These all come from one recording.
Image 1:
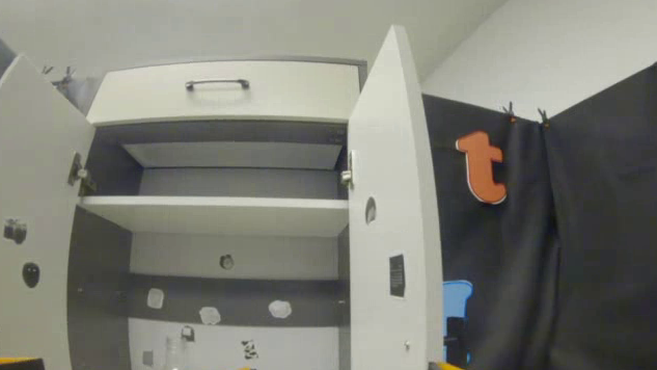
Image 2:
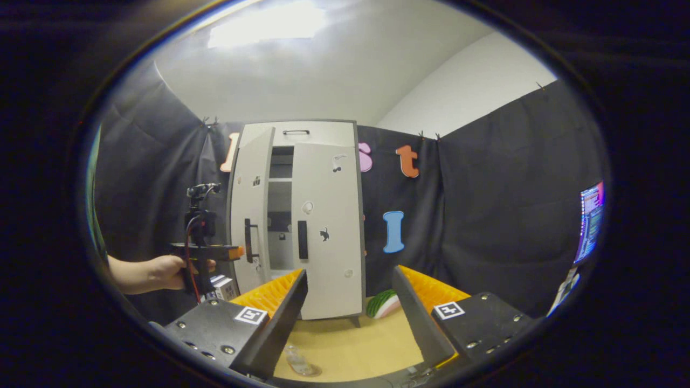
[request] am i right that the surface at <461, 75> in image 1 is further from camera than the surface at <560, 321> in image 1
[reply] Yes
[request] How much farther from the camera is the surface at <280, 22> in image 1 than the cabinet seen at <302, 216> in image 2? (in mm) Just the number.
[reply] 1378
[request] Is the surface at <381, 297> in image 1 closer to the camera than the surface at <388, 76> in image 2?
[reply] Yes
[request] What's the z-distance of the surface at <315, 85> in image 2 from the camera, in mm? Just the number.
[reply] 1764
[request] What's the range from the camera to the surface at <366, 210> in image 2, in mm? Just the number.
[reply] 1050
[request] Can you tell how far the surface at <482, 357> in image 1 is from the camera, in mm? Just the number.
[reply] 764
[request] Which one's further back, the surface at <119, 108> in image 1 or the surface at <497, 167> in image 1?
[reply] surface at <497, 167> in image 1
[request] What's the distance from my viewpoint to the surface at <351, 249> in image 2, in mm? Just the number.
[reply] 616
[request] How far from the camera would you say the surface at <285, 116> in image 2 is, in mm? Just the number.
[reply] 2349
